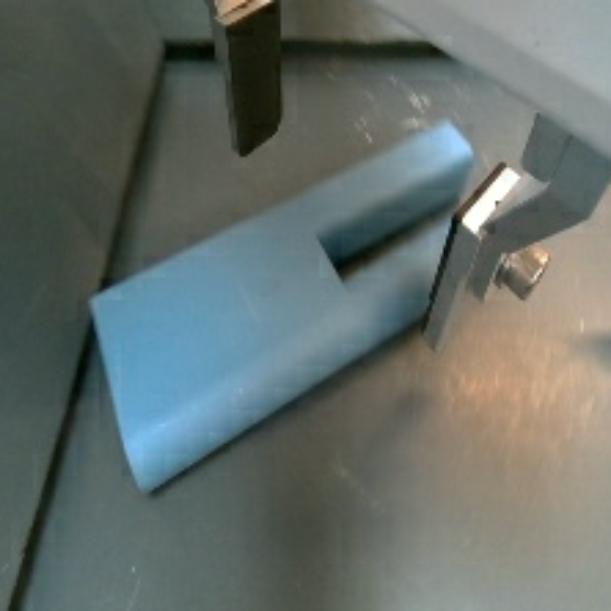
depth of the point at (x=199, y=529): 127 mm.
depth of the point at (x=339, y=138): 209 mm.
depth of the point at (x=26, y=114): 156 mm.
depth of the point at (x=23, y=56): 162 mm.
